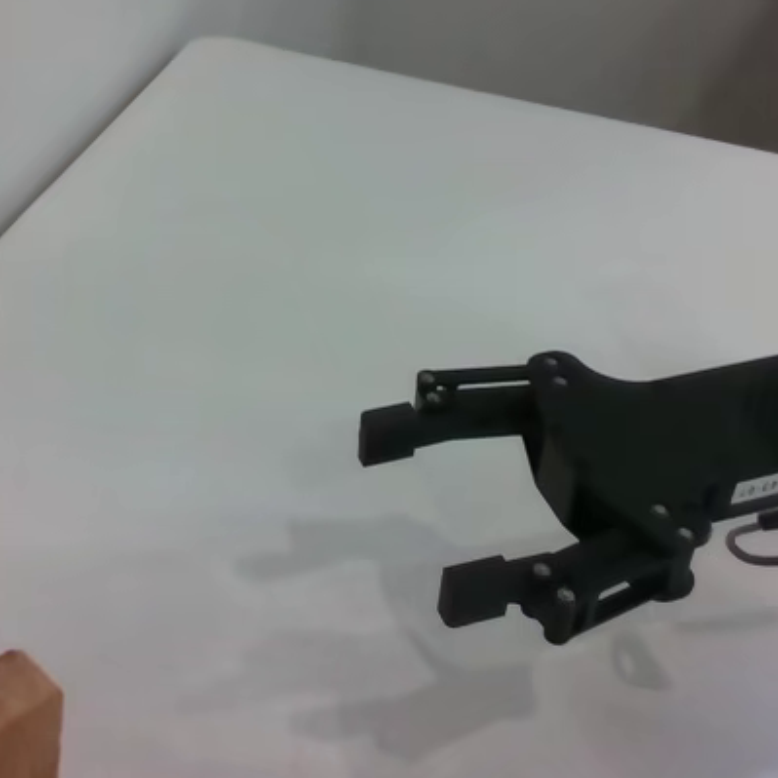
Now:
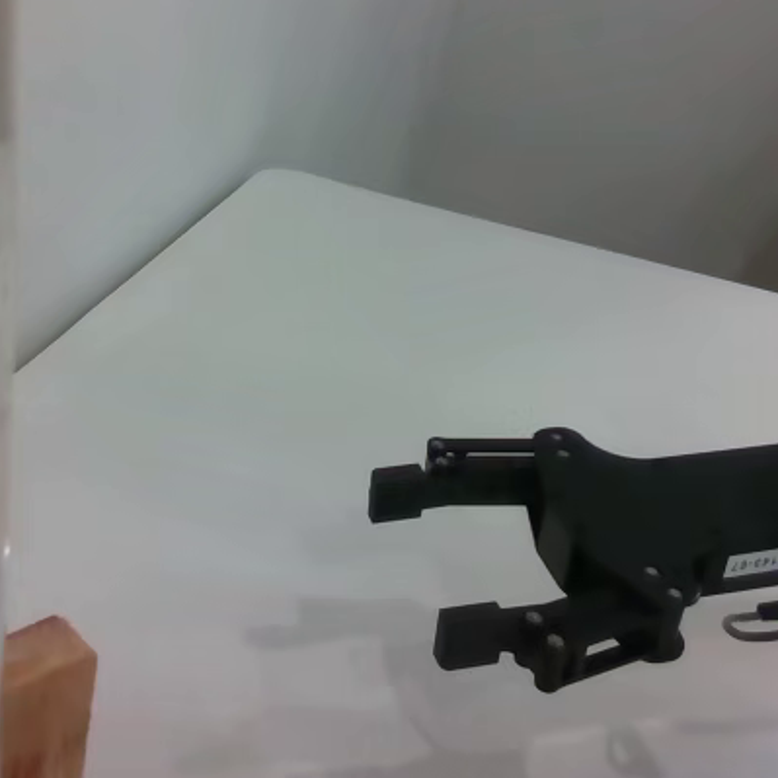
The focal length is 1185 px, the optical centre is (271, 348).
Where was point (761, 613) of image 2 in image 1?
[762, 523]
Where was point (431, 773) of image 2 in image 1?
[436, 700]
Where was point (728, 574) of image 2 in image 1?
[735, 500]
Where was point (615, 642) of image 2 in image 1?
[625, 584]
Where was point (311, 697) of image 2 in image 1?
[308, 630]
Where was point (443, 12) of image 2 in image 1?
out of view
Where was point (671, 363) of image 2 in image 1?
[644, 236]
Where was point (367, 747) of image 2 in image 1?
[370, 679]
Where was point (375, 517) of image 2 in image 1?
[365, 460]
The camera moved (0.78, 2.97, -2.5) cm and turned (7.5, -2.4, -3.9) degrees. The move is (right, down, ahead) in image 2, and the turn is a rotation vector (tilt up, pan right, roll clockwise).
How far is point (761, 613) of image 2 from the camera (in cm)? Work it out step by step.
Match in image 1: (762, 523)
Lens distortion: small
Without the rotation = (762, 523) rotated by (-7.5, 2.4, 3.9) degrees = (818, 727)
Parallax in y = 727 - 613 = 114 px
Pixels from centre = 727 - 348 = 379 px
Depth = (focal length × move down - pixels from centre × move ahead) / parallax = (1185 × 2.97 - 379 × (-2.5)) / 114 = (3519.45 - (-947.5)) / 114 = 4466.95 / 114 = 39.2 cm
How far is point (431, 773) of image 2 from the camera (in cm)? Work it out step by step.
Match in image 1: (436, 700)
Lens distortion: small
Without the rotation = (436, 700) rotated by (-7.5, 2.4, 3.9) degrees = (465, 893)
Parallax in y = 893 - 773 = 120 px
Pixels from centre = 893 - 348 = 545 px
Depth = (focal length × move down - pixels from centre × move ahead) / parallax = (1185 × 2.97 - 545 × (-2.5)) / 120 = (3519.45 - (-1362.5)) / 120 = 4881.95 / 120 = 40.7 cm
